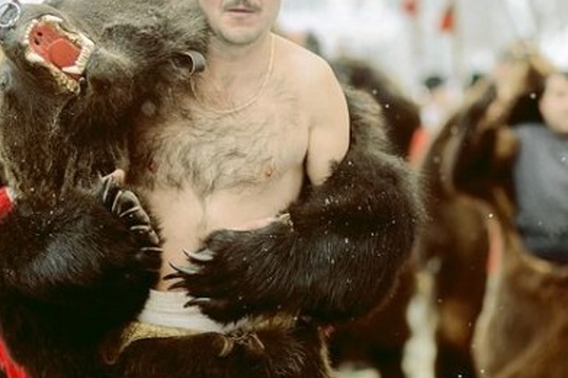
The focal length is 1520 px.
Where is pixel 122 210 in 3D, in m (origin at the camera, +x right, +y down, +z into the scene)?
(-0.37, 0.05, 3.45)

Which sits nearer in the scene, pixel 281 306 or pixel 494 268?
pixel 281 306

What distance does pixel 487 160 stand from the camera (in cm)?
695

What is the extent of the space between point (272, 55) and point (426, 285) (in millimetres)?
6258

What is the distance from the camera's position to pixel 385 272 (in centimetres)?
365

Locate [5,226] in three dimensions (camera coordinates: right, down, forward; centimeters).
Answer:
(-65, 9, 356)

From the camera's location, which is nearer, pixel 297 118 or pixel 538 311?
pixel 297 118

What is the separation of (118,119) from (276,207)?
0.45m

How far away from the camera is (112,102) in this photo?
3481 millimetres

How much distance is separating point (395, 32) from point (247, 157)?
54.8m

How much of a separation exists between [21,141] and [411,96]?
604 centimetres

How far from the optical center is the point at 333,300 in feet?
11.7

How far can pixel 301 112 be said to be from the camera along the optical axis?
3716 millimetres

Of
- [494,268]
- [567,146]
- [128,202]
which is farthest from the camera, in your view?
[494,268]

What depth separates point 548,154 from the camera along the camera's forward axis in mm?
6791

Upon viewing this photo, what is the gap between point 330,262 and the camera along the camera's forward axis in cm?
354

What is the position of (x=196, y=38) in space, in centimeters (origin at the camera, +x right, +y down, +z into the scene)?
(-21, -36, 364)

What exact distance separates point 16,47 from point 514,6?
4238 cm

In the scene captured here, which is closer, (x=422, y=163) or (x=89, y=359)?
(x=89, y=359)

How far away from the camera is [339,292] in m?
3.56

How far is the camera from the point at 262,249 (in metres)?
3.49

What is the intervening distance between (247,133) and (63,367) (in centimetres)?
70

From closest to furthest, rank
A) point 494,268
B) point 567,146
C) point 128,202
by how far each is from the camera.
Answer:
point 128,202, point 567,146, point 494,268
